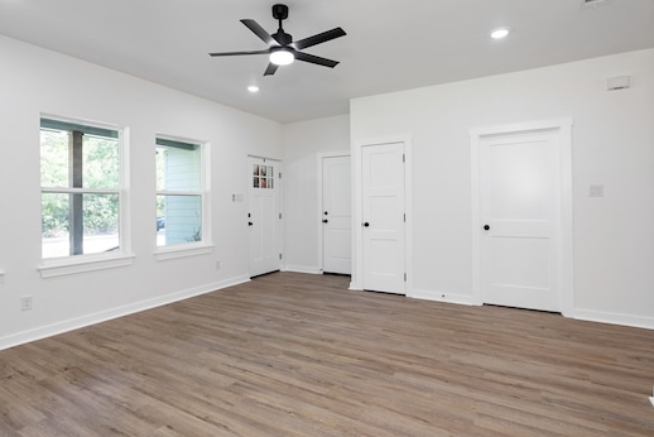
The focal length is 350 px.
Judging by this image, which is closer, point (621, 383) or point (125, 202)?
point (621, 383)

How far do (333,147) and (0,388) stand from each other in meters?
5.14

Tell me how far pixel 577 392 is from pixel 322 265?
441 centimetres

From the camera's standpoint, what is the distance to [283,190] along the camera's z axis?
6782 millimetres

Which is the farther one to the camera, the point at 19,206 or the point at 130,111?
the point at 130,111

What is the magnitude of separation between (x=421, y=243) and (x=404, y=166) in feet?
3.47

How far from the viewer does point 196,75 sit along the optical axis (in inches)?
161

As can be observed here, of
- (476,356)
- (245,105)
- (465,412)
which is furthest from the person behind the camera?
(245,105)

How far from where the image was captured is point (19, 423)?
202 centimetres

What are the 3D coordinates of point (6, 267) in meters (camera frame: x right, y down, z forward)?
(-2.90, 0.44, 3.11)

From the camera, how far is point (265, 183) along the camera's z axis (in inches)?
253

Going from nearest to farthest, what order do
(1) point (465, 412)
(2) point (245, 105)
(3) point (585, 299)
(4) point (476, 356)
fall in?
(1) point (465, 412) → (4) point (476, 356) → (3) point (585, 299) → (2) point (245, 105)

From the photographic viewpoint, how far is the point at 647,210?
3.63 m

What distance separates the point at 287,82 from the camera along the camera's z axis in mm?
4373

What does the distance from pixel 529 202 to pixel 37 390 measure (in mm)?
4902

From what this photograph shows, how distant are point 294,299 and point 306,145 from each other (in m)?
3.05

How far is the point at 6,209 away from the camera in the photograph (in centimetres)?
310

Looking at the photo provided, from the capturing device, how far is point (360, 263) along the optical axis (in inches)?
203

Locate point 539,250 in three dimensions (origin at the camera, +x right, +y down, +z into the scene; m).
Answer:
(2.45, 0.37, 4.13)

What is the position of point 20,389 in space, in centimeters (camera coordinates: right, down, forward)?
(-212, 118, 239)

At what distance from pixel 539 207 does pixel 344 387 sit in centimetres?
315

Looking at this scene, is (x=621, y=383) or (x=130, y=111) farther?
(x=130, y=111)

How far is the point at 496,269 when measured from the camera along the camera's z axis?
171 inches
